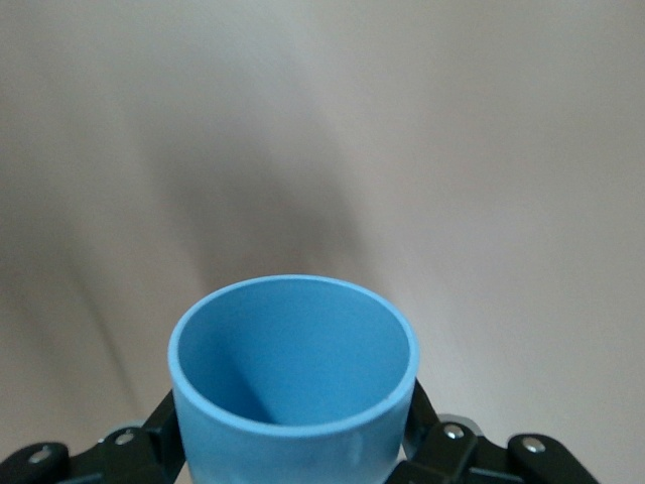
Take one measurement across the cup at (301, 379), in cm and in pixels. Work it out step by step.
True span ≈ 6.9 cm
Edge pixels: (172, 379), (414, 379)
Span in the image = 414 - 172 = 242 px
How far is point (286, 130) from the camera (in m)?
0.251
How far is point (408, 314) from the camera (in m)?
0.248
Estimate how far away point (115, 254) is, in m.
0.253
